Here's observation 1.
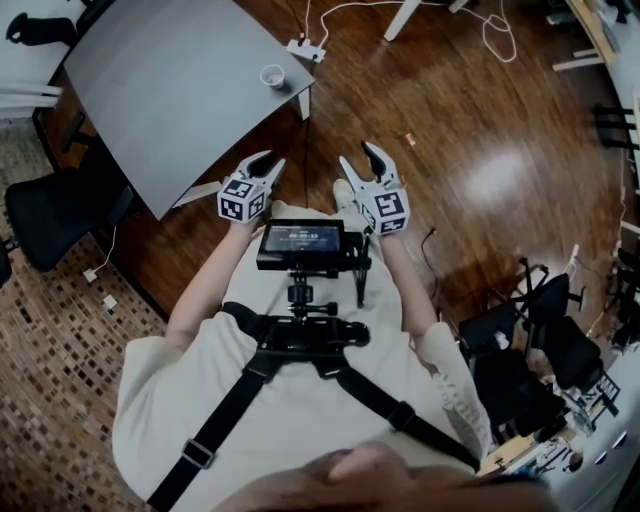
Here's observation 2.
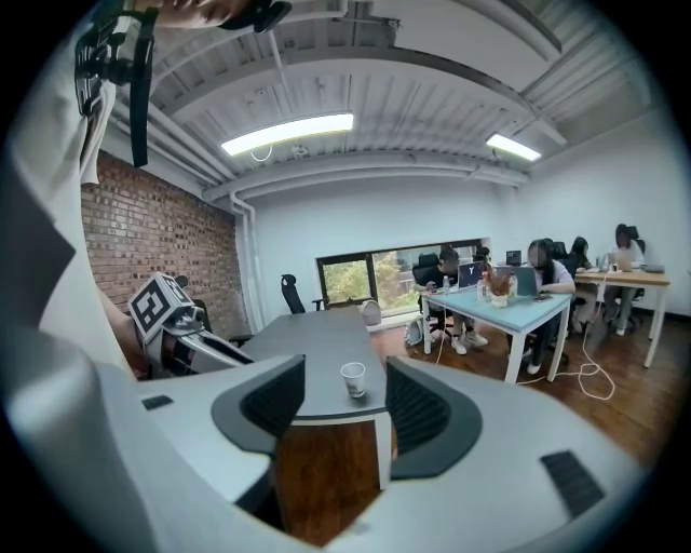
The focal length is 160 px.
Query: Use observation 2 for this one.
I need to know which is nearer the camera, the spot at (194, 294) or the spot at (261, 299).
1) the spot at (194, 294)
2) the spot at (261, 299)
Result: 1
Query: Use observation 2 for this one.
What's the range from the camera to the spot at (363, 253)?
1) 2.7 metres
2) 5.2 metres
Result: 1
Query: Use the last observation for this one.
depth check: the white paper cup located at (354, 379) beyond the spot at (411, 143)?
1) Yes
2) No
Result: 2
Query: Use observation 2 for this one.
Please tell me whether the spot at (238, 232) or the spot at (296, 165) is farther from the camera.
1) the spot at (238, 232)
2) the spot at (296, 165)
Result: 1
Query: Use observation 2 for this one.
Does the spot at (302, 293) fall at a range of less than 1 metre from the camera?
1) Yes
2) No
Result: 2
